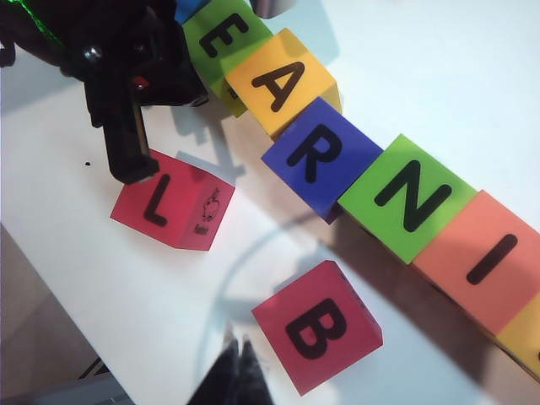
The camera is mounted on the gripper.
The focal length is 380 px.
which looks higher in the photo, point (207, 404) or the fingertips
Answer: In the photo, the fingertips appear higher than point (207, 404).
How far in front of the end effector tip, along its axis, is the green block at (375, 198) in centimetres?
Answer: The green block at (375, 198): 11.5cm.
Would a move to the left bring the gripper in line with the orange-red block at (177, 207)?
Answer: yes
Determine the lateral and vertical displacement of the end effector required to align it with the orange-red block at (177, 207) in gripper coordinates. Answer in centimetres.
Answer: The gripper should go 5.3cm left and 4.3cm down.
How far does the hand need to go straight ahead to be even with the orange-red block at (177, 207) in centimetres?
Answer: 13.4cm in the pointing direction.
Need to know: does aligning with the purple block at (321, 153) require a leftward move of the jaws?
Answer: no
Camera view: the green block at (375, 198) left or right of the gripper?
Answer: From what I can see, right.
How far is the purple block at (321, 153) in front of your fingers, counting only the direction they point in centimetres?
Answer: 13.7cm along the approach axis.
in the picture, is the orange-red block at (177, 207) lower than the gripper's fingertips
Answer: No.
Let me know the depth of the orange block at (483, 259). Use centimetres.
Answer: About 18.9cm from the camera.
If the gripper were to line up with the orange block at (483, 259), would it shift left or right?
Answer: Should be right.
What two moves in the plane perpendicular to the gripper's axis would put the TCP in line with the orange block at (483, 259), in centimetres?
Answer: Shift 10.9cm right and 4.1cm down.
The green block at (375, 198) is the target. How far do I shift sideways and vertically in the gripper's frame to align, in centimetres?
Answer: The gripper should go 6.1cm right and 2.5cm down.
